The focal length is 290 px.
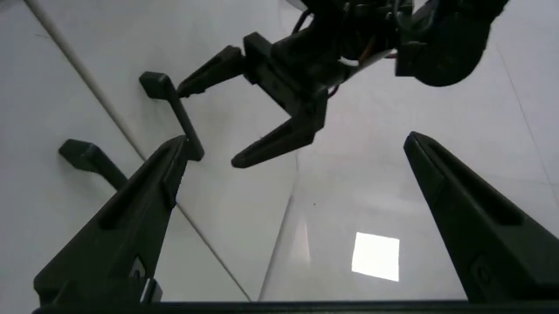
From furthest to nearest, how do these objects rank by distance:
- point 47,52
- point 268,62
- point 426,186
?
1. point 268,62
2. point 47,52
3. point 426,186

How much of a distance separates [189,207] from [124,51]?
185mm

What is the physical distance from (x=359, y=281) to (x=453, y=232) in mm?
730

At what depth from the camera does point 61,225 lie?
0.669ft

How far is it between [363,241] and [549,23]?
4.397ft

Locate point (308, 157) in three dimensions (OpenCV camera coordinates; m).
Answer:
(0.114, -0.009, 1.040)

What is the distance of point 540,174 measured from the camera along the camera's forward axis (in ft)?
2.724

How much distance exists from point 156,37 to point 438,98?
3.648ft

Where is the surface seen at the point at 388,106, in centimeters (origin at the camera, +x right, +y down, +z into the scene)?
(43.5, -20.9, 111.5)

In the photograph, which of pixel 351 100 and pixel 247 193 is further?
pixel 351 100

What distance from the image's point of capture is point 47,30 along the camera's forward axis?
0.590 feet

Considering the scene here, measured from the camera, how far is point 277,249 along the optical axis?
33.19 inches

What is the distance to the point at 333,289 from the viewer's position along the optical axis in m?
0.745

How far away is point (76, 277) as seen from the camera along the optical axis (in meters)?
0.067

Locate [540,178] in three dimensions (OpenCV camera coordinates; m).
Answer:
(0.769, 0.054, 0.823)

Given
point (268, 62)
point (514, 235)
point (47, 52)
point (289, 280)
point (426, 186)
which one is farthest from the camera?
point (289, 280)

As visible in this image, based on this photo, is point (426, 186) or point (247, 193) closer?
point (426, 186)

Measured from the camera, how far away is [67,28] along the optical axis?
0.627 ft

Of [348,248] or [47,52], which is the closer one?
[47,52]

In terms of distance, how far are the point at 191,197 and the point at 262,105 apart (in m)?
0.247

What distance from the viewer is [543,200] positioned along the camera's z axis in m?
0.784

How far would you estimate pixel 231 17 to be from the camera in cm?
39.4

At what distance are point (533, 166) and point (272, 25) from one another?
88.5cm
